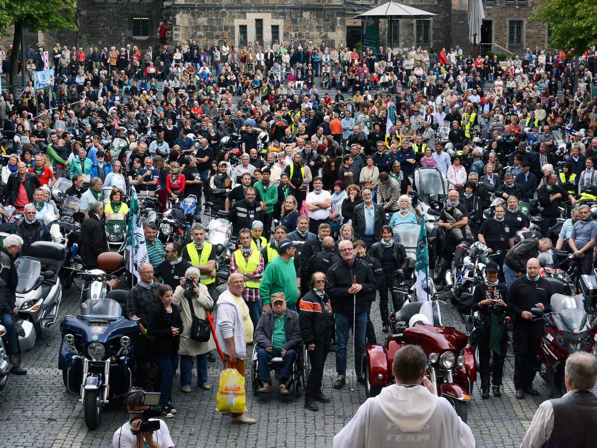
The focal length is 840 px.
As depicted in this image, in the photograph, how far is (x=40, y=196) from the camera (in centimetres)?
1442

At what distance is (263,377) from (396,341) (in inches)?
67.8

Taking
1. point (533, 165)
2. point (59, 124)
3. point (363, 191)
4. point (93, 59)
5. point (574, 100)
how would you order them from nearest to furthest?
1. point (363, 191)
2. point (533, 165)
3. point (59, 124)
4. point (574, 100)
5. point (93, 59)

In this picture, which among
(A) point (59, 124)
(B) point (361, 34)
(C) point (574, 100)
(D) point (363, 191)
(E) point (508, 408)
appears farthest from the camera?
(B) point (361, 34)

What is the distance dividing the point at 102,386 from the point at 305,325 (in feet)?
7.92

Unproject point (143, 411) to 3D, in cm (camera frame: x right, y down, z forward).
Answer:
(-123, 149, 670)

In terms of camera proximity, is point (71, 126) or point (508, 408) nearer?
point (508, 408)

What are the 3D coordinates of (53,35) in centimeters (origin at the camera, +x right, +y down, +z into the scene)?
(-1480, -1140, 5103)

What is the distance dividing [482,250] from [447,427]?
27.1 feet

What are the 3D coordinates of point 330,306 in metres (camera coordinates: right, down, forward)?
(0.39, 1.01, 10.37)

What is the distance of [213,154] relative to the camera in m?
19.8

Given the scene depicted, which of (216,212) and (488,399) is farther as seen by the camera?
(216,212)

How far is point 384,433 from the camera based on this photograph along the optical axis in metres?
4.70

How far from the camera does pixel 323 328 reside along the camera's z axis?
10023mm

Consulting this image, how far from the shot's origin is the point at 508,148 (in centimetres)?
2114

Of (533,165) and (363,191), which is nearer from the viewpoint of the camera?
(363,191)

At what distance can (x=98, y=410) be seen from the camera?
368 inches

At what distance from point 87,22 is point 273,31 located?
1265cm

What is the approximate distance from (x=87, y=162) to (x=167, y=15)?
36.5 meters

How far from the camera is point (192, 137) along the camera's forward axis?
69.6 feet

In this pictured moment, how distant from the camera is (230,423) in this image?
31.5ft

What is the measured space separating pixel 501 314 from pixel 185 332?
3882 mm

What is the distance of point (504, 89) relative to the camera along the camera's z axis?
36875mm
